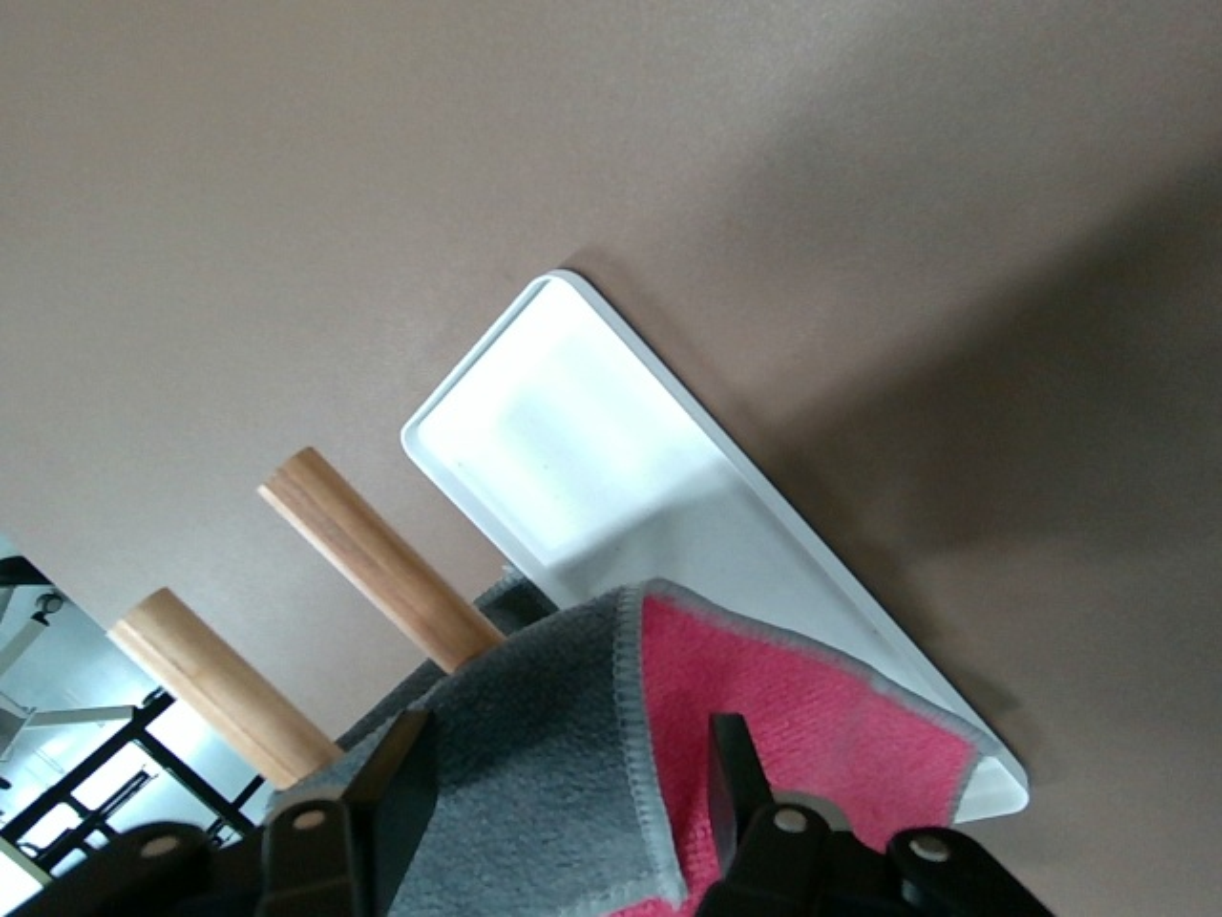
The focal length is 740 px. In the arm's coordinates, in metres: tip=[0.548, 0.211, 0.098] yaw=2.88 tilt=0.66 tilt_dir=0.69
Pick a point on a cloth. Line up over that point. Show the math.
Cloth: at (569, 812)
Spot straight below the gripper: (570, 746)
Gap right in the image ≈ 0.009 m
Gap up in the image ≈ 0.006 m (measured in the arm's xy plane; from this camera angle, the point appears below the landing spot)
Image right, in the arm's axes = (cos(yaw), sin(yaw)) = (cos(2.88), sin(2.88)) = (-0.966, 0.259)
Image up, in the arm's axes = (-sin(yaw), cos(yaw)) = (-0.259, -0.966)
Move = gap right × image right + gap up × image up = 0.009 × (-0.966, 0.259) + 0.006 × (-0.259, -0.966) = (-0.010, -0.003) m
New position = tip + move = (0.548, 0.211) + (-0.010, -0.003) = (0.538, 0.208) m
Distance to move = √((-0.010)² + (-0.003)²) = 0.010 m
Lined up already (within 0.02 m)? 0.010 < 0.02, so yes
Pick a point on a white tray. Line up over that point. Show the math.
White tray: at (562, 438)
Spot straight below the gripper: (570, 746)
Gap right in the image ≈ -0.051 m
Gap up in the image ≈ 0.011 m
Image right, in the arm's axes = (cos(yaw), sin(yaw)) = (cos(2.88), sin(2.88)) = (-0.966, 0.259)
Image up, in the arm's axes = (-sin(yaw), cos(yaw)) = (-0.259, -0.966)
Move = gap right × image right + gap up × image up = -0.051 × (-0.966, 0.259) + 0.011 × (-0.259, -0.966) = (0.046, -0.024) m
New position = tip + move = (0.548, 0.211) + (0.046, -0.024) = (0.594, 0.187) m
Distance to move = √(0.046² + (-0.024)²) = 0.052 m
Lined up already (within 0.02 m)? 0.052 ≥ 0.02, so no
